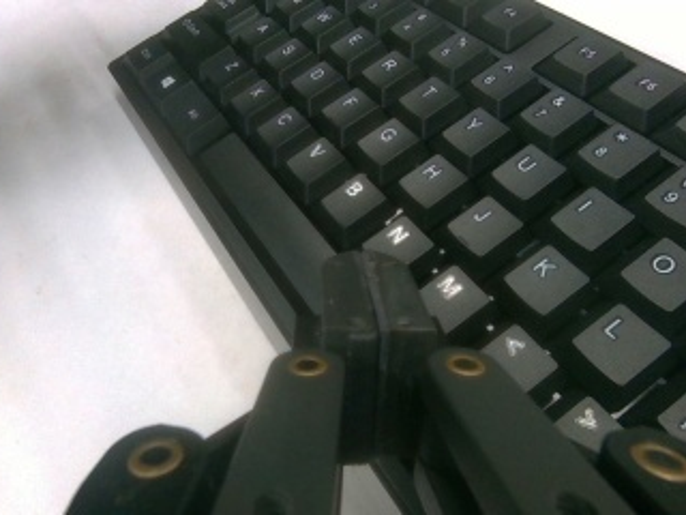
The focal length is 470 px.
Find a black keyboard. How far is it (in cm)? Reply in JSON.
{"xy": [453, 134], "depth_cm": 12.8}
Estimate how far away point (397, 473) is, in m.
0.079
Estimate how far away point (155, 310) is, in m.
0.144
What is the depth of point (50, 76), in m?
0.223
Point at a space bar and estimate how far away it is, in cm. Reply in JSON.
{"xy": [292, 252], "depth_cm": 12.4}
